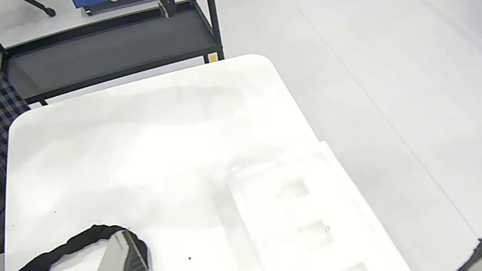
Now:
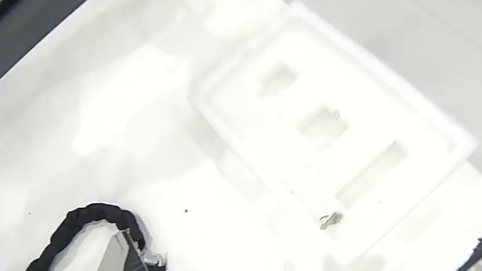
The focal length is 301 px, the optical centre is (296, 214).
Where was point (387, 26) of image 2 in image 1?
[385, 160]
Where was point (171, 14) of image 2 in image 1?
[232, 110]
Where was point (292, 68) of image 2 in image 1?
[307, 185]
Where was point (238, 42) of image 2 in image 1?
[274, 149]
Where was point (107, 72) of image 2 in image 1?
[167, 131]
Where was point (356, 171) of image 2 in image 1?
out of view
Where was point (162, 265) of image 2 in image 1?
out of view
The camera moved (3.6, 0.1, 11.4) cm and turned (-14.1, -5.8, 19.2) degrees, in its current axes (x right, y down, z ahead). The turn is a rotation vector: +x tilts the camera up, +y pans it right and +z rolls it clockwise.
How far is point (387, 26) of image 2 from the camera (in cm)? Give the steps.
In image 1: (385, 160)
Lens distortion: too large to triangulate
Depth ≈ 107.8 cm
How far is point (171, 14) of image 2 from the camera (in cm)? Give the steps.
In image 1: (232, 110)
Lens distortion: too large to triangulate
Depth ≈ 47.7 cm
